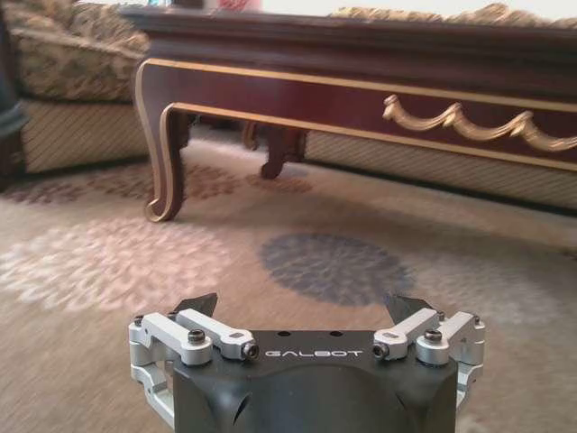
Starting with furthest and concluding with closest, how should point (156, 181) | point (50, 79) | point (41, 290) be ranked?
point (50, 79), point (156, 181), point (41, 290)

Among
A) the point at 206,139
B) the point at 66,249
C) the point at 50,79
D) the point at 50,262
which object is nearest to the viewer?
the point at 50,262

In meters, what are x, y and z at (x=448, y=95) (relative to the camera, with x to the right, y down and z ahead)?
(0.293, -0.222, 0.622)

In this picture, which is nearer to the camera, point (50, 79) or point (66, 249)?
point (66, 249)

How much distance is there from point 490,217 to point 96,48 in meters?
1.572

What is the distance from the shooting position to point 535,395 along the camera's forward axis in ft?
1.688

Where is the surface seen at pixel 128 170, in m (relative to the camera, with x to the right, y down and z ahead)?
(-0.630, -0.202, 1.430)

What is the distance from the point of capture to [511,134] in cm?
60.5

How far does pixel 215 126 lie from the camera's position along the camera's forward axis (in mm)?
3027

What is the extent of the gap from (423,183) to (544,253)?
76.8 cm

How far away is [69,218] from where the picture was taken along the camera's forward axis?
35.91 inches

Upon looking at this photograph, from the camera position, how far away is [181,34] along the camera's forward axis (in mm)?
774

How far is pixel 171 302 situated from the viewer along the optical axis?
2.061 ft

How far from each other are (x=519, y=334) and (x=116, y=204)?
105.9 cm

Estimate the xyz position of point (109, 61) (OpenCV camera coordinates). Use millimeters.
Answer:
(-584, -531, 1176)

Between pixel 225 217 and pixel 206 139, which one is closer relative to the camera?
pixel 225 217

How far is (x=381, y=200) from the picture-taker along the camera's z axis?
1458mm

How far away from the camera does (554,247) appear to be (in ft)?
3.816

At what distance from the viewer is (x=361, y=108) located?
0.686 m

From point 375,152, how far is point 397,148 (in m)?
0.107

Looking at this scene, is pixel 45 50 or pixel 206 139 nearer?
pixel 45 50

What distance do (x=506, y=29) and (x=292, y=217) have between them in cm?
72.6

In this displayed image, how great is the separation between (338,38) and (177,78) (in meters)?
0.392
